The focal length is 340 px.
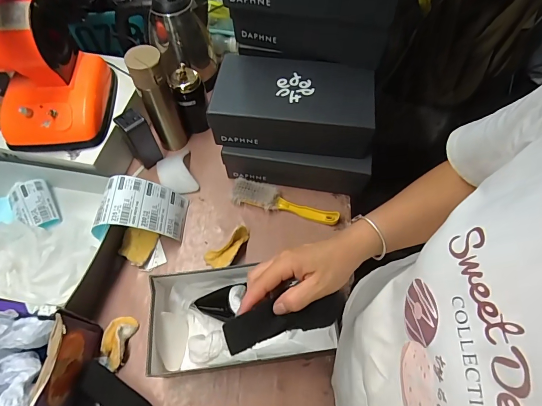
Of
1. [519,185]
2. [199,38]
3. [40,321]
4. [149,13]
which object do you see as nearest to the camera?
[519,185]

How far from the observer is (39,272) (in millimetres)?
609

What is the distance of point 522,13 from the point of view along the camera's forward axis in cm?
72.9

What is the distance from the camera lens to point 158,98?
663mm

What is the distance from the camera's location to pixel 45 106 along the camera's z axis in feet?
2.05

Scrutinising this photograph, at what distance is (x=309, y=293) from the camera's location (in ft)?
1.14

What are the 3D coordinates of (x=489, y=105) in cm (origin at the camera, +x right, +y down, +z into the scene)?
(60.3, -27.0, 95.1)

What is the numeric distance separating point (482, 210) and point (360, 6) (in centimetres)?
42.3

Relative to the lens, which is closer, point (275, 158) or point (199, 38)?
point (275, 158)

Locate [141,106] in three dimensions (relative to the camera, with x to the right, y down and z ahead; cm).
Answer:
(-26.3, -19.5, 70.0)

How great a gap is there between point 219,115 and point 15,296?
1.618 ft

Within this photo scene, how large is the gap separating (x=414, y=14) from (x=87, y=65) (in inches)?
26.54

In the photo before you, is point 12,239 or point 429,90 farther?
point 429,90

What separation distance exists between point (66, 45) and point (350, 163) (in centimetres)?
57.1

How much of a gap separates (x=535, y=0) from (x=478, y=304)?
2.557ft

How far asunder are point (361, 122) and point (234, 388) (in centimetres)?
49.2

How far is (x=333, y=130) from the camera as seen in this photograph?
0.60m

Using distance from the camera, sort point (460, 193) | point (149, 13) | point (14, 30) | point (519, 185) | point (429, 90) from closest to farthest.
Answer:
point (519, 185) < point (460, 193) < point (14, 30) < point (149, 13) < point (429, 90)

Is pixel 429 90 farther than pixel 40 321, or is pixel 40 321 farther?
pixel 429 90

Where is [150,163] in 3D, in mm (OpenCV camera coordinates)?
(-268, -87, 765)

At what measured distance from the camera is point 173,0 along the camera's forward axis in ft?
2.35

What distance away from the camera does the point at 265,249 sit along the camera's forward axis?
0.74m

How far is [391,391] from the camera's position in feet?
1.07
